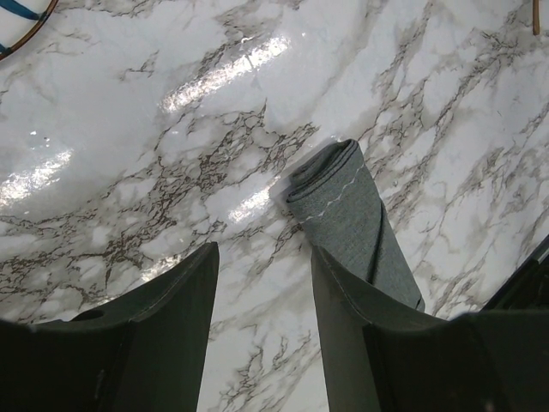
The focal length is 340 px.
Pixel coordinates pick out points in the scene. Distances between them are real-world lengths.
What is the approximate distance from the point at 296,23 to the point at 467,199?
0.315 m

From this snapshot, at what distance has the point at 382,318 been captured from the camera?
70mm

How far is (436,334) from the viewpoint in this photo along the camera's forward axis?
0.129 feet

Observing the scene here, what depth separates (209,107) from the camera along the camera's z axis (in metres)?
0.261

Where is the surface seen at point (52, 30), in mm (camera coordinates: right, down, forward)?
(-140, -112, 208)

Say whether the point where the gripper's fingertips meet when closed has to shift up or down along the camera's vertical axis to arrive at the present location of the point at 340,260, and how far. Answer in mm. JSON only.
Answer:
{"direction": "down", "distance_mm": 29}

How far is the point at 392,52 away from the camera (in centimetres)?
33.6

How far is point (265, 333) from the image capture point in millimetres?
323

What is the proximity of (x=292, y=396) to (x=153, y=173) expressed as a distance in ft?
0.889

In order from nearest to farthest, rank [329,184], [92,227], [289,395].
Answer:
[92,227] < [329,184] < [289,395]

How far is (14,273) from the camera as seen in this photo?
0.220 m

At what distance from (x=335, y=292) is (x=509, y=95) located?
490mm

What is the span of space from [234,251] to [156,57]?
162 mm

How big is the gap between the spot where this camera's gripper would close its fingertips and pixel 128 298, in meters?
0.070

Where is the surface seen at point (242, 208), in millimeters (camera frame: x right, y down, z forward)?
(-30, -2, 289)

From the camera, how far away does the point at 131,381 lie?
0.211 feet

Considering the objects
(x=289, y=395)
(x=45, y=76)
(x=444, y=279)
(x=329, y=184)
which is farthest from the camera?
(x=444, y=279)

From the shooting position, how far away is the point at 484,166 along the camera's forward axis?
0.442 meters

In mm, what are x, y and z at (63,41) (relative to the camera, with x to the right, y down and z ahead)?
(-135, -107, 211)

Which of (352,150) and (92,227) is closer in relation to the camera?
(92,227)

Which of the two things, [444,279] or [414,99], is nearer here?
[414,99]

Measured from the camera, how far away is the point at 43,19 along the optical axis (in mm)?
198

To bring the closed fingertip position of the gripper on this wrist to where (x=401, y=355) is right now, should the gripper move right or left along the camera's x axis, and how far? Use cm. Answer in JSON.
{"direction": "right", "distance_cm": 2.5}

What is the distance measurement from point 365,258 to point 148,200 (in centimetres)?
21.1

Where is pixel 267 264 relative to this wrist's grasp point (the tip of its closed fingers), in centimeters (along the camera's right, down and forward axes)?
(-0.3, 3.2, 16.2)
